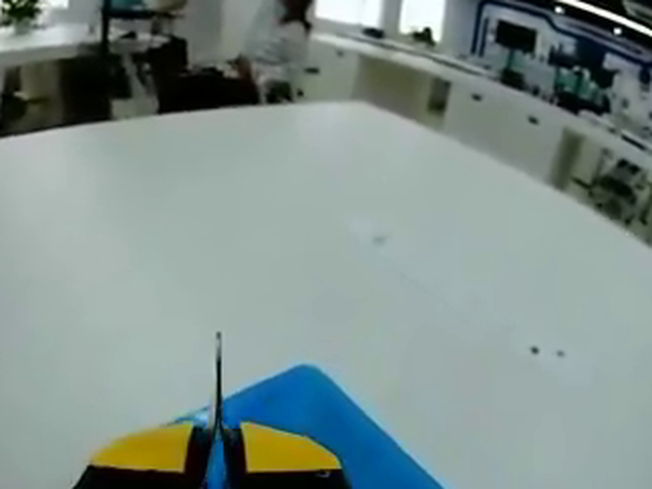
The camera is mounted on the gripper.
[request] What distance separates the spot at (308,129) from the camera?
A: 76 cm
B: 158 cm
C: 36 cm
[reply] A
[request] Is the spot at (473,461) nearer the camera than the spot at (502,322), or is it the reverse?
A: the spot at (473,461)
B: the spot at (502,322)
[reply] A
[request] what is distance of the spot at (300,308) to the camera
A: 314 cm
B: 70 cm
C: 33 cm
D: 148 cm
[reply] C
[request] Compute the depth of the spot at (393,182) in camera coordinates.
A: 100 cm
B: 61 cm
[reply] B
